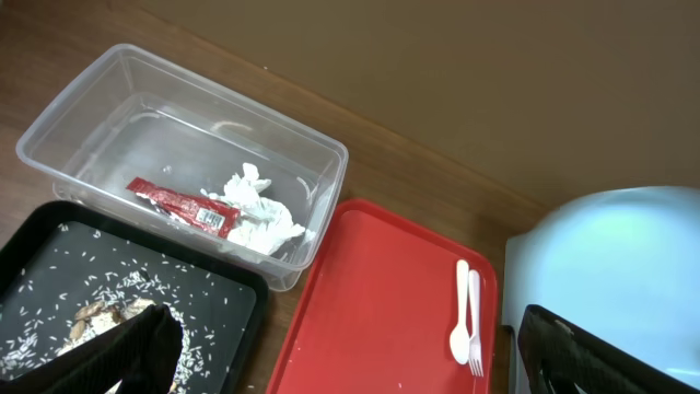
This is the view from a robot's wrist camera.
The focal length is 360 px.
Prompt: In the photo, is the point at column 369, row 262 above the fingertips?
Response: Yes.

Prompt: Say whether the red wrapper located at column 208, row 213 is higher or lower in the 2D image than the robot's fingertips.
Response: Higher.

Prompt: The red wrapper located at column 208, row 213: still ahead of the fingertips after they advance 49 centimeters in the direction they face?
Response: No.

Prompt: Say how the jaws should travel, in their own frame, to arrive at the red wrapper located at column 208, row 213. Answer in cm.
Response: Left by 17.8 centimeters; down by 14.2 centimeters; forward by 31.8 centimeters.

